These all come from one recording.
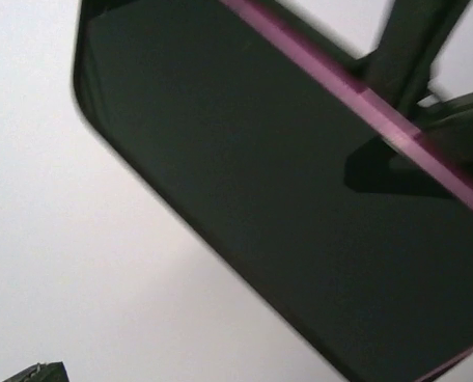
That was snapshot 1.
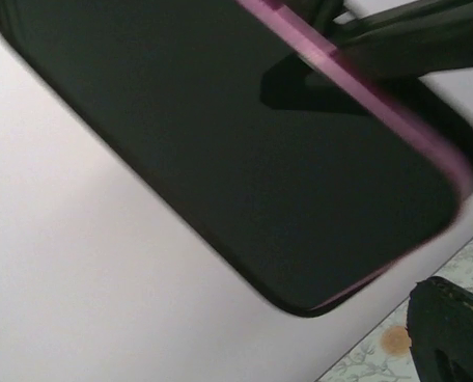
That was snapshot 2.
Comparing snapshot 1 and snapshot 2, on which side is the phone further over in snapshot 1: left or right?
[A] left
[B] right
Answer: B
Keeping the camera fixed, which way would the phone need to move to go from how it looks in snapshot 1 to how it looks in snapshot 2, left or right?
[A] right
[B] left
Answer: B
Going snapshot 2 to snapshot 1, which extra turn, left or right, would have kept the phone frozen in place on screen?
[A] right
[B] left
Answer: A
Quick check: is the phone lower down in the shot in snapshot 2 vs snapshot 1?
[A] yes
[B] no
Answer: B
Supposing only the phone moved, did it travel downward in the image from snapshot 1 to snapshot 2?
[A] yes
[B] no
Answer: B
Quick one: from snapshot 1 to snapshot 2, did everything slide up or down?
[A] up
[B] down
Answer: A
